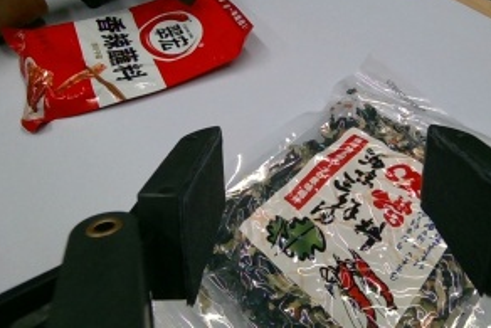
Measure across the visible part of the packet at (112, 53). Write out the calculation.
Physical size ≈ 20.7 cm
Edge pixels: (23, 79), (245, 16)
Size in the image = √((245 − 23)² + (79 − 16)²) = 231 px
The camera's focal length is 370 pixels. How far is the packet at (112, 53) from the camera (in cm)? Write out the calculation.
Distance = focal length × physical size ÷ size in the image = 370 × 20.7 ÷ 231 = 33.2 cm
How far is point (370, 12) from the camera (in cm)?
42.4
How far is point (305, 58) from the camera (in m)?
0.365
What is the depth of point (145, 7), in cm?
41.6
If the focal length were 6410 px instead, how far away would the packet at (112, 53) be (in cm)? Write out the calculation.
Distance = focal length × physical size ÷ size in the image = 6410 × 20.7 ÷ 231 = 574.4 cm
